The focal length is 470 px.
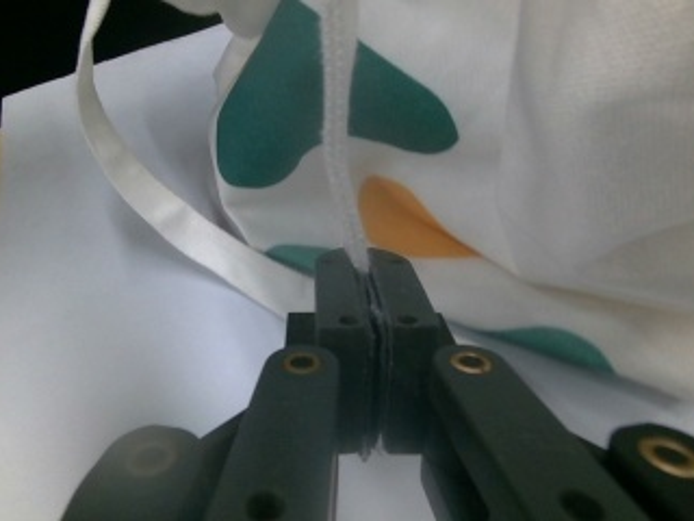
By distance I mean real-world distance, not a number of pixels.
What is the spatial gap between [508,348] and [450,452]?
145 mm

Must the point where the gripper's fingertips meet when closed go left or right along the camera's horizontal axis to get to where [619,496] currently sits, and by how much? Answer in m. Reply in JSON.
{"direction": "right", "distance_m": 0.025}

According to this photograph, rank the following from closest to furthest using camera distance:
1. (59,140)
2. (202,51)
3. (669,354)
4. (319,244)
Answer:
(669,354)
(319,244)
(59,140)
(202,51)

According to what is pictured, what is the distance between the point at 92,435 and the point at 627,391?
222mm

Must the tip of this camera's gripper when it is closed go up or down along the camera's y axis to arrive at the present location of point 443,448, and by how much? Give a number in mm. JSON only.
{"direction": "down", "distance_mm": 22}

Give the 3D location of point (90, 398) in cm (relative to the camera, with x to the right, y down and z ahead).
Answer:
(-12.0, 6.4, 21.2)

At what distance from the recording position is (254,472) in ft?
0.16

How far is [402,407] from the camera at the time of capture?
81mm

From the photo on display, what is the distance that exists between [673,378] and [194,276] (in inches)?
8.49

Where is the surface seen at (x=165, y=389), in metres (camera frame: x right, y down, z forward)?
(-0.083, 0.059, 0.211)

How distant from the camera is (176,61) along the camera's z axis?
1.330 ft

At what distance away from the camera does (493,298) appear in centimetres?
20.9

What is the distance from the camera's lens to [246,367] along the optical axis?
0.21 meters

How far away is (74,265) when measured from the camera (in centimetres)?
26.7

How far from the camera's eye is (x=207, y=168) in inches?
12.09

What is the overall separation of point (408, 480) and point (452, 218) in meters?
0.11

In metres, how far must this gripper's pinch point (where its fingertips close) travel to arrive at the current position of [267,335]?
0.12

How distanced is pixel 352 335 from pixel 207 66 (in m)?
0.38

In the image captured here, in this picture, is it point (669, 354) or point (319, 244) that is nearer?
point (669, 354)

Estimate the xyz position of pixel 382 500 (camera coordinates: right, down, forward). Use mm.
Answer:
(13, 88, 173)

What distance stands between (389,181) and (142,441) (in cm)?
18.1

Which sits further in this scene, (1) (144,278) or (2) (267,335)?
(1) (144,278)

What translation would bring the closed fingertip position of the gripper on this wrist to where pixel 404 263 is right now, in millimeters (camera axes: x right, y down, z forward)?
(11, -6, -2)

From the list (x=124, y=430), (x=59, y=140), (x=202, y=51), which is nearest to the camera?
(x=124, y=430)

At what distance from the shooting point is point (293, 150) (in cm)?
22.3

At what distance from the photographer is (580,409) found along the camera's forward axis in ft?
0.61

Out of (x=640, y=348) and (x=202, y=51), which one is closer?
(x=640, y=348)
